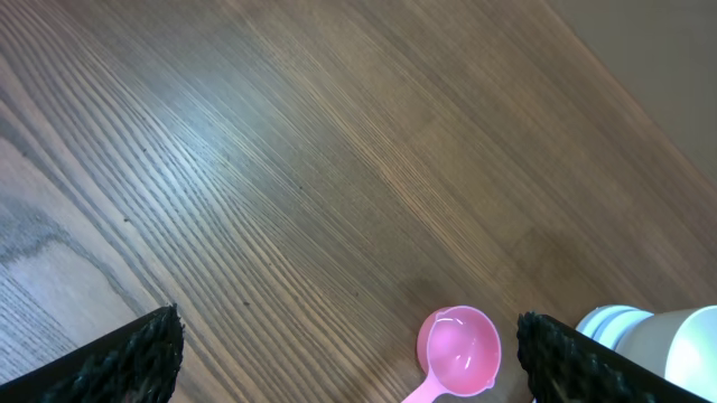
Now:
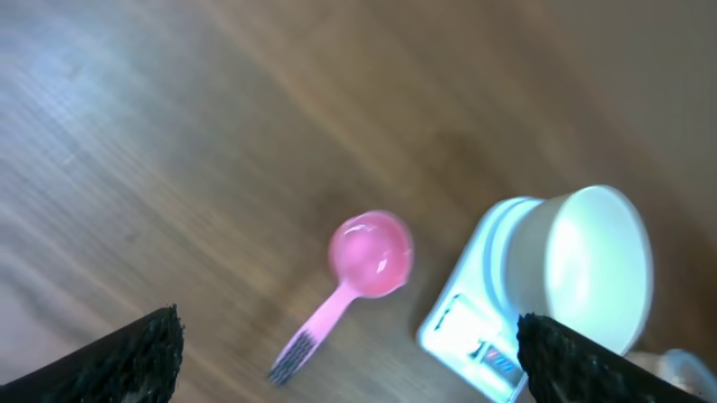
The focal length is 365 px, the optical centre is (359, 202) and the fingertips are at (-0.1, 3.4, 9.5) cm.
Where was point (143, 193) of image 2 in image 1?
[264, 265]
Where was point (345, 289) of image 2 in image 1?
[431, 382]
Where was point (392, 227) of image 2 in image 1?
[481, 325]
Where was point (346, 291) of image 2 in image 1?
[432, 385]
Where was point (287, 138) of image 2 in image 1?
[386, 226]
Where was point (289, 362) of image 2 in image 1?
out of view
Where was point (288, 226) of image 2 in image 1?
[379, 308]
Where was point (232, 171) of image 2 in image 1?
[335, 253]
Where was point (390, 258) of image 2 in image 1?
[477, 356]
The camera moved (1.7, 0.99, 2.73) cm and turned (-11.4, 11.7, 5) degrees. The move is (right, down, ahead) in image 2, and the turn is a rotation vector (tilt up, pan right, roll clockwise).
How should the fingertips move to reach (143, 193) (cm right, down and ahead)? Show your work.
Same point in image 1: (264, 265)
Lens distortion: small
Corrected for the turn = (264, 265) rotated by (11.4, -11.7, -5) degrees = (184, 205)
Disparity in x = 184 − 143 = 41 px
Pixels from centre = 184 − 359 = -175 px
Depth = (focal length × move right − pixels from centre × move ahead) / disparity = (365 × 1.7 − (-175) × 2.73) / 41 = (620.5 − (-477.75)) / 41 = 1098.25 / 41 = 26.8 cm
Right of the camera = (x − centre x) × depth / focal length = (143 − 359) × 26.8 / 365 = -15.9 cm
Down from the camera = (y − centre y) × depth / focal length = (193 − 202) × 26.8 / 365 = -0.7 cm
From the fingertips = (right, down, depth) − fingertips = (-15.9, -0.7, 26.8) − (-0.1, 3.4, 9.5) = (-15.8, -4.1, 17.3) cm
Between the fingers? no
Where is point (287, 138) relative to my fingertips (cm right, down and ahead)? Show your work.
Same point in image 1: (386, 226)
Lens distortion: small
Corrected for the turn = (386, 226) rotated by (11.4, -11.7, -5) degrees = (310, 154)
Disparity in x = 310 − 287 = 23 px
Pixels from centre = 310 − 359 = -49 px
Depth = (focal length × move right − pixels from centre × move ahead) / disparity = (365 × 1.7 − (-49) × 2.73) / 23 = (620.5 − (-133.77)) / 23 = 754.27 / 23 = 32.8 cm
Right of the camera = (x − centre x) × depth / focal length = (287 − 359) × 32.8 / 365 = -6.5 cm
Down from the camera = (y − centre y) × depth / focal length = (138 − 202) × 32.8 / 365 = -5.8 cm
From the fingertips = (right, down, depth) − fingertips = (-6.5, -5.8, 32.8) − (-0.1, 3.4, 9.5) = (-6.4, -9.2, 23.3) cm
Between the fingers? no
